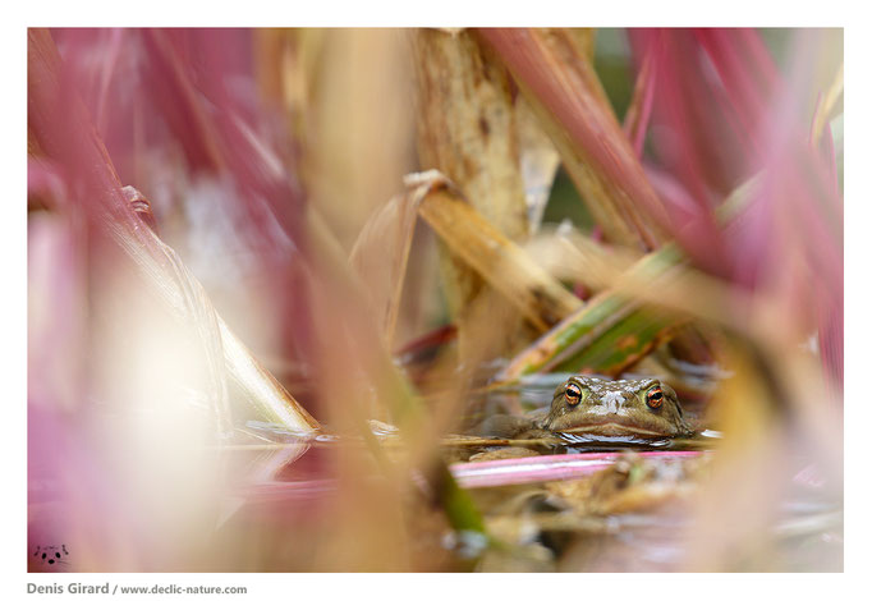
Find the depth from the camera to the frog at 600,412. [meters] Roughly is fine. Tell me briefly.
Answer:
Looks like 0.20 meters.
